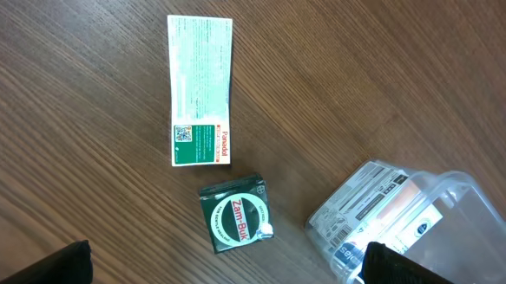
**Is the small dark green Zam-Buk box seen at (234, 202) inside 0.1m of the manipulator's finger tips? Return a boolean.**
False

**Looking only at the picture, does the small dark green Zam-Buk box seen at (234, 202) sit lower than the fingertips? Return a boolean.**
False

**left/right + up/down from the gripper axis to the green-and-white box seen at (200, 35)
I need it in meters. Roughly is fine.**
0.02m to the left, then 0.06m up

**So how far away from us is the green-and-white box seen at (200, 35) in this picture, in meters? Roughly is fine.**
~0.22m

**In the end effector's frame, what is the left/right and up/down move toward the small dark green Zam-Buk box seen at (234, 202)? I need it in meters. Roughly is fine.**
0.01m to the right, then 0.08m down

